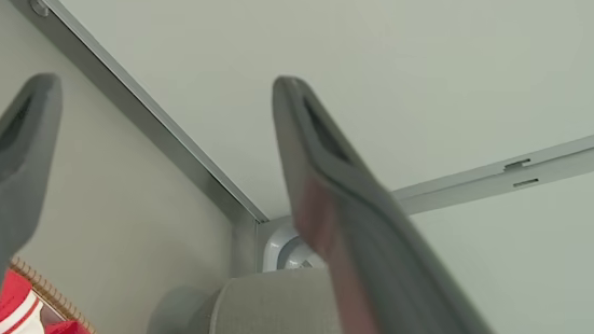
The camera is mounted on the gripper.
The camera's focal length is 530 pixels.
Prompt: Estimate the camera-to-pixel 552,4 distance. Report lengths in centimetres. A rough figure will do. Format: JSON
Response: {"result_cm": 65}

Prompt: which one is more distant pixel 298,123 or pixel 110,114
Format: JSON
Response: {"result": "pixel 110,114"}

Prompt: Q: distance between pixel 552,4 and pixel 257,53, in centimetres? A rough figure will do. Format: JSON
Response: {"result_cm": 33}

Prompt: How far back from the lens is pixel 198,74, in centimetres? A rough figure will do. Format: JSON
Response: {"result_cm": 72}

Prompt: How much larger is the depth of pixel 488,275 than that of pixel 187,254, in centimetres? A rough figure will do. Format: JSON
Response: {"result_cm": 25}

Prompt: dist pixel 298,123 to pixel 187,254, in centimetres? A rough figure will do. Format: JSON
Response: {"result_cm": 80}

